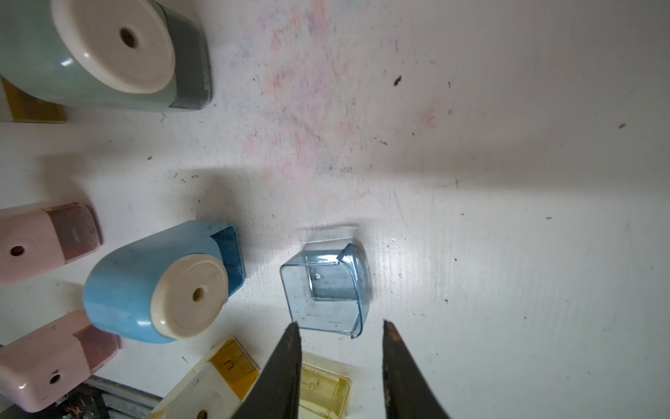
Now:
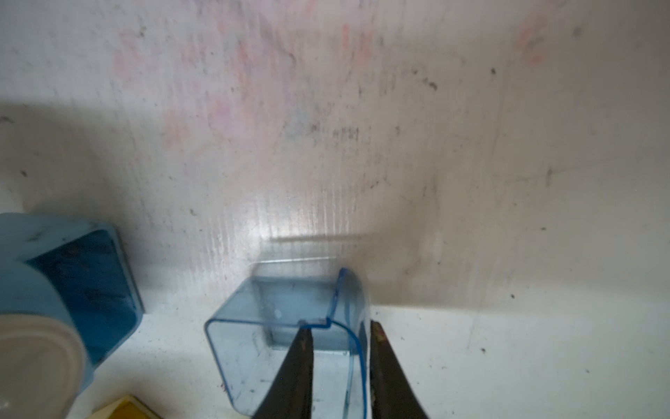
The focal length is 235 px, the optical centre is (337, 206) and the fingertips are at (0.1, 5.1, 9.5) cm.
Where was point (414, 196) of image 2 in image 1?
[385, 199]
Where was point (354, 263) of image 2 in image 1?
[356, 240]
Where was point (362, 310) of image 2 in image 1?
[363, 269]
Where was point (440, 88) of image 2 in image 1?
[388, 144]
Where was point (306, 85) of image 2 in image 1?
[326, 149]
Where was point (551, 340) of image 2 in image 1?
[491, 292]
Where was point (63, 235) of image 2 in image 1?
[219, 227]
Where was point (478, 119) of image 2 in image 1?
[411, 157]
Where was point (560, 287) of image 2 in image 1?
[485, 252]
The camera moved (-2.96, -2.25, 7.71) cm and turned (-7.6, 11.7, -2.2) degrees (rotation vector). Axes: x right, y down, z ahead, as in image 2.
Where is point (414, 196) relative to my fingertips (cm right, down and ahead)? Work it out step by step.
Same point in image 1: (385, 199)
Lens distortion: small
Corrected for the turn = (385, 199) rotated by (7.6, -11.7, 2.2) degrees = (337, 169)
Parallax in x = 337 - 414 = -77 px
Pixels from centre = 337 - 337 = 0 px
Depth = (focal length * move right - pixels from centre * move ahead) / parallax = (235 * (-2.96) - 0 * 7.71) / (-77) = (-695.6 - 0) / (-77) = -695.6 / (-77) = 9.0 cm
Right of the camera = (x - centre x) * depth / focal length = (414 - 337) * 9.0 / 235 = 2.9 cm
Down from the camera = (y - centre y) * depth / focal length = (196 - 206) * 9.0 / 235 = -0.4 cm
From the fingertips = (right, down, depth) - fingertips = (2.9, -0.4, 9.0) - (0.1, 5.1, 9.5) = (2.8, -5.5, -0.5) cm
Between the fingers? no
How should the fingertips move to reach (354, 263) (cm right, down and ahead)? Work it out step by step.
Same point in image 1: (356, 240)
Lens distortion: small
Corrected for the turn = (356, 240) rotated by (7.6, -11.7, 2.2) degrees = (307, 208)
Parallax in y = 208 - 263 = -55 px
Pixels from centre = 208 - 206 = 2 px
Depth = (focal length * move down - pixels from centre * move ahead) / parallax = (235 * (-2.25) - 2 * 7.71) / (-55) = (-528.75 - 15.42) / (-55) = -544.17 / (-55) = 9.9 cm
Right of the camera ~ 0.7 cm
Down from the camera ~ 2.2 cm
From the fingertips = (right, down, depth) - fingertips = (0.7, 2.2, 9.9) - (0.1, 5.1, 9.5) = (0.6, -2.9, 0.4) cm
Between the fingers? no
